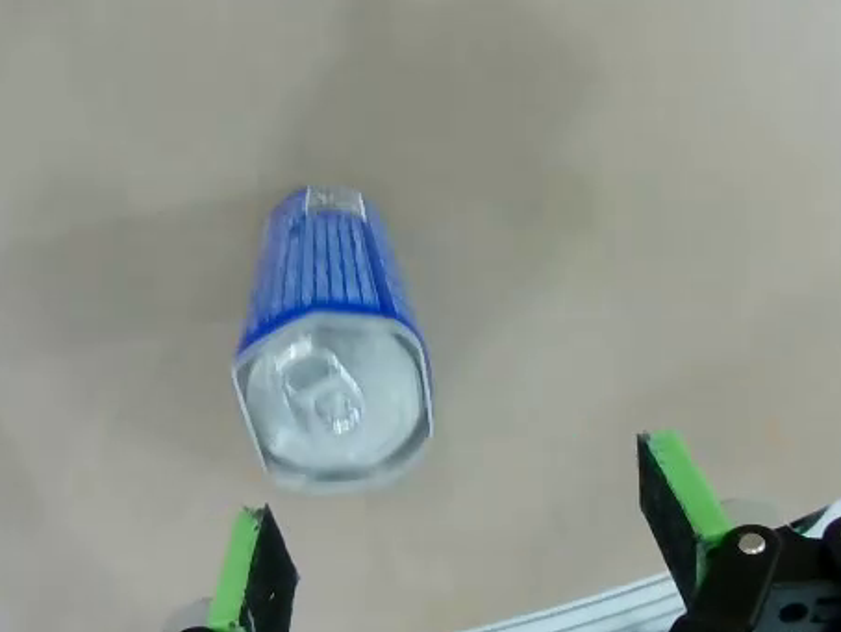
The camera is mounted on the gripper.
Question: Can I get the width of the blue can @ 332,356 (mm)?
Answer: 47 millimeters

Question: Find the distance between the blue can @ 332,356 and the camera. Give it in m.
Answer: 0.159 meters

